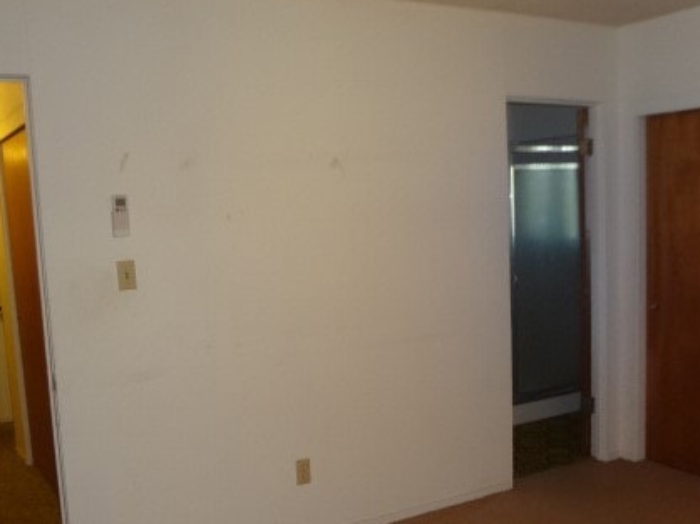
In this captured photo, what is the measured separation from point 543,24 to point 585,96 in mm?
460

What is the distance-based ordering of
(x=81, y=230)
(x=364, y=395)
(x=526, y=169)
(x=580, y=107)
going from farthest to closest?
1. (x=526, y=169)
2. (x=580, y=107)
3. (x=364, y=395)
4. (x=81, y=230)

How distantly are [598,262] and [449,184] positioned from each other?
115cm

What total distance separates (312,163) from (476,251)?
0.99 m

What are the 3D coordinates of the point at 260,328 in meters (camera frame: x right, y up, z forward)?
(-0.38, -0.28, 3.28)

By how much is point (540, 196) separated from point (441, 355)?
190 centimetres

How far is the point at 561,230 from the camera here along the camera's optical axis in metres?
5.34

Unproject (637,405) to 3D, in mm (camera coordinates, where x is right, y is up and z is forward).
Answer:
(1634, -820, 4407)

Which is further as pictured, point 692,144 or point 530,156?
point 530,156

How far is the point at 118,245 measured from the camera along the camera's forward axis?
2.98 metres

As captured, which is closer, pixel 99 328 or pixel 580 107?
pixel 99 328

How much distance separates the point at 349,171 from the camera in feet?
11.4

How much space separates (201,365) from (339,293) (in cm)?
69

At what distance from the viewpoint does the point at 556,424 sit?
5.18 m

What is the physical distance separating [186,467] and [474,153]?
199 cm

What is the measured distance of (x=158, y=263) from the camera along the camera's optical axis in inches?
120

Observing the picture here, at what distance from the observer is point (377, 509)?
3605 millimetres

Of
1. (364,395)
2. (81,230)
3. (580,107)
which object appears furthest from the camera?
(580,107)

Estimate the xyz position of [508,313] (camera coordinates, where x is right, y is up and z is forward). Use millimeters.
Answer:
(809, -267, 3987)

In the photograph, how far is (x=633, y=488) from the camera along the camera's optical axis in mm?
3990

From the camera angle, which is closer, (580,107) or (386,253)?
(386,253)

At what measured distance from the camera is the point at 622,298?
4.35 metres

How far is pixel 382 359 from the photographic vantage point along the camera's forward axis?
359cm
